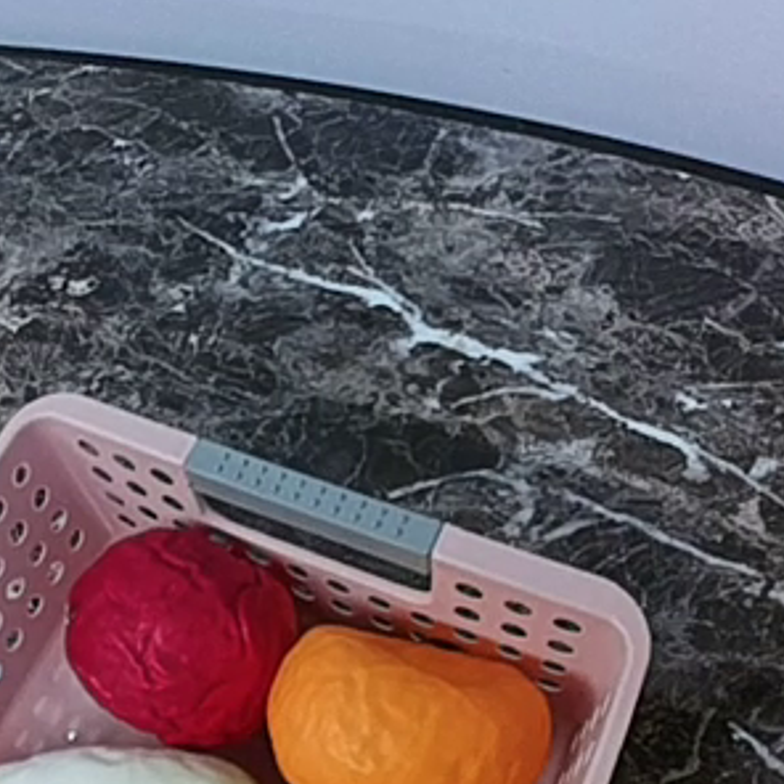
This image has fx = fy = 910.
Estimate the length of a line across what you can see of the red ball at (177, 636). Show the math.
Actual span ≈ 6.1 cm
Endpoints: (131, 725), (224, 549)
Span in pixels = √((224 − 131)² + (725 − 549)²) = 199 px
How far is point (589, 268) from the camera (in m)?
0.41
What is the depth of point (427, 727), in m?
0.23
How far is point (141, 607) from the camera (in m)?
0.25
